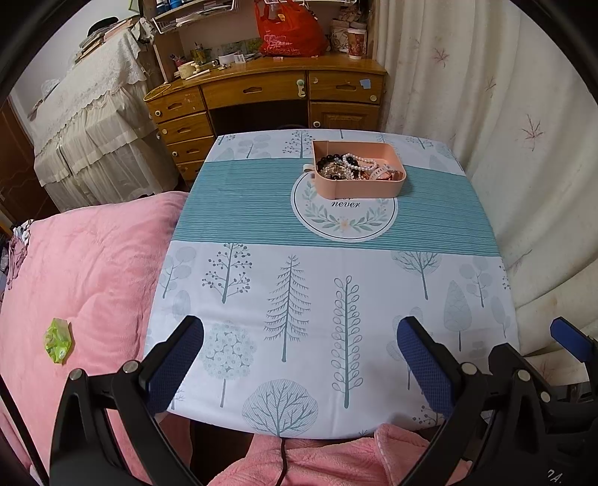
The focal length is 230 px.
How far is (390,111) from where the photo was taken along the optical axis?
78.5cm

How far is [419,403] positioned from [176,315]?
39.3 centimetres

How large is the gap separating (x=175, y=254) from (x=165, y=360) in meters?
0.359

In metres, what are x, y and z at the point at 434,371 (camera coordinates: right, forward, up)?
(0.053, 0.068, -0.046)

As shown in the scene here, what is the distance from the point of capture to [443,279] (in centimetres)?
32.6

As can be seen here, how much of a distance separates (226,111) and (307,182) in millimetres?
953

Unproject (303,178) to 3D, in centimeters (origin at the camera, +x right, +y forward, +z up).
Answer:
(1.3, 45.4, 15.4)

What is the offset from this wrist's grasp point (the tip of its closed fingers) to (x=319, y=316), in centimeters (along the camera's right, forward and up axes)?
(3.1, 18.6, -5.4)

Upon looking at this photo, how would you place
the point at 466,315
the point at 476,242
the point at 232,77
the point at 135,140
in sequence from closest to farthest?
the point at 466,315 < the point at 476,242 < the point at 232,77 < the point at 135,140

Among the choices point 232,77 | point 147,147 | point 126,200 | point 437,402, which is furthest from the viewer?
point 126,200

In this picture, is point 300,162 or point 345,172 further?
point 300,162

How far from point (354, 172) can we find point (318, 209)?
117mm

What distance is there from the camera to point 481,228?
368 millimetres

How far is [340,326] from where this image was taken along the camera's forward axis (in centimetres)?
30.6

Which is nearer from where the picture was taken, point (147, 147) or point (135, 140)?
point (135, 140)

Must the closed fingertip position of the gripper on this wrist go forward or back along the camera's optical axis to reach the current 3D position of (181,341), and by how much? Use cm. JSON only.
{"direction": "back", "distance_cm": 4.4}

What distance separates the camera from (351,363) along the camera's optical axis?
0.920ft

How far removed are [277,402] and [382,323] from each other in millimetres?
184

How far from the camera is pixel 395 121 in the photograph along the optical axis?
77.9cm

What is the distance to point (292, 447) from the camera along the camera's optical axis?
0.735 feet

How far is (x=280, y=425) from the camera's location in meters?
0.242

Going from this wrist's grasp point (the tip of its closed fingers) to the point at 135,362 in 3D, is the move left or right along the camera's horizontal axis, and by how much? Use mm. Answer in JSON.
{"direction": "left", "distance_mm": 63}

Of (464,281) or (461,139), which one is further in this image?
(461,139)

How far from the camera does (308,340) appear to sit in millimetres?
301

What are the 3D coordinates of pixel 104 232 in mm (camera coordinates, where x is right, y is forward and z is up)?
(-688, 600, 74)

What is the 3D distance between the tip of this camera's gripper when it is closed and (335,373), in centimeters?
19.9

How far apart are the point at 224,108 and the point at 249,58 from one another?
0.323m
